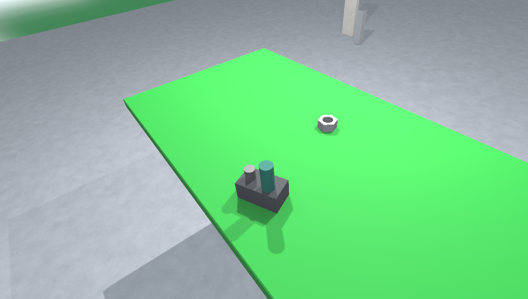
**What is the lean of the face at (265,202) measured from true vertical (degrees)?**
0°

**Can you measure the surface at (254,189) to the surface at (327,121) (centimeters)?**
28.0 cm

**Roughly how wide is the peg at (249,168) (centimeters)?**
2.0 cm

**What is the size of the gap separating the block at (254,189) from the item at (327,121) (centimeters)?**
19.9 cm

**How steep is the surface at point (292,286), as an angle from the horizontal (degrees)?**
0°

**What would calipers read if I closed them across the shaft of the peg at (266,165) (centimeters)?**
2.4 cm

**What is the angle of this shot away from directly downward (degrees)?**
50°

